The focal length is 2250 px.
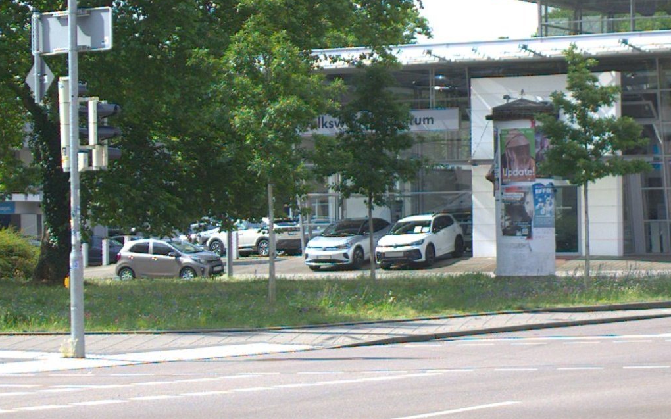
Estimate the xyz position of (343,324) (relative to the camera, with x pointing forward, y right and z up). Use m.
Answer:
(33.37, 0.12, -1.69)

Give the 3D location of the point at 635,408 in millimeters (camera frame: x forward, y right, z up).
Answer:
(17599, 2331, -1544)

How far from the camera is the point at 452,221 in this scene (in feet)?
255

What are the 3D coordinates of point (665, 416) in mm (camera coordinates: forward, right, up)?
(16787, 2447, -1528)

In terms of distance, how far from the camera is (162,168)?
5616 centimetres

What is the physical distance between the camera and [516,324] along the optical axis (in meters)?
33.7

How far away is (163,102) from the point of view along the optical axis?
50835 mm

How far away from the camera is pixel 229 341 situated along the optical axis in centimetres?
3069

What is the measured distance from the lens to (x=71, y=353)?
2811 cm

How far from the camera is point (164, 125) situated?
56.1 m

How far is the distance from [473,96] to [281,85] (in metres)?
41.5

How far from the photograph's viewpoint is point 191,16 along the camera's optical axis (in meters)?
49.1

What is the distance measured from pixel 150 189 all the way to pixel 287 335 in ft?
76.6

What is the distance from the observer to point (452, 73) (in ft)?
260
